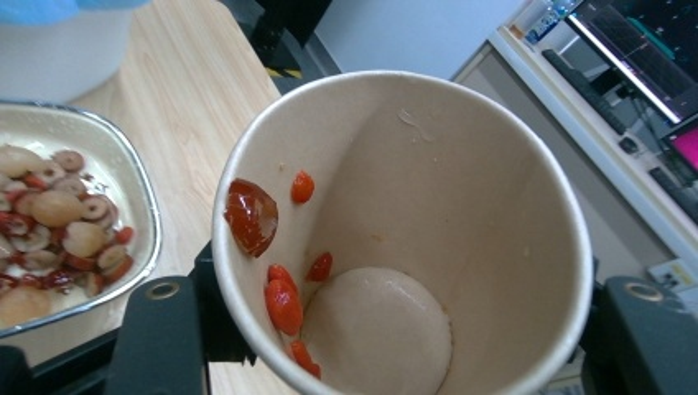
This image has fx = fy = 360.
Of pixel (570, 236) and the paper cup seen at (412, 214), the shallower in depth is pixel (570, 236).
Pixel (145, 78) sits 44.9 cm from the camera.
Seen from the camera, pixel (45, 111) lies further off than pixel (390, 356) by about 8.7 cm.
